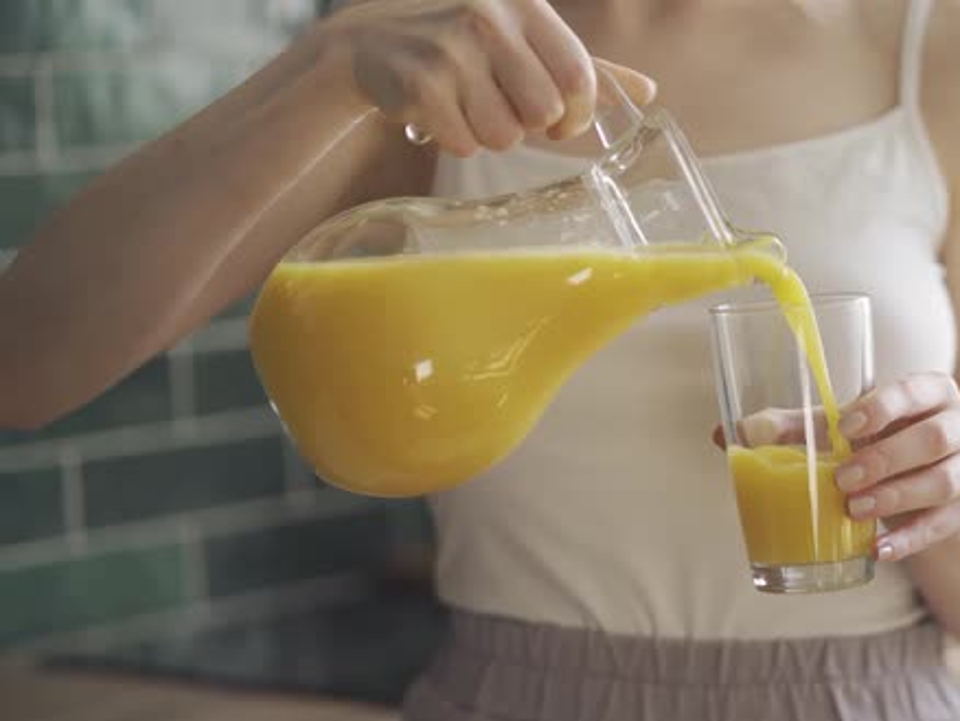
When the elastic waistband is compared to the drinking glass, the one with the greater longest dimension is the elastic waistband.
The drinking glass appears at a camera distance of 1.38 m.
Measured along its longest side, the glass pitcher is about 0.23 m.
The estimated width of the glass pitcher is 0.14 m.
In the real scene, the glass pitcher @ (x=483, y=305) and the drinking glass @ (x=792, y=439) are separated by 0.16 m, point to point.
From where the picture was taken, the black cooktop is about 2.19 m away.
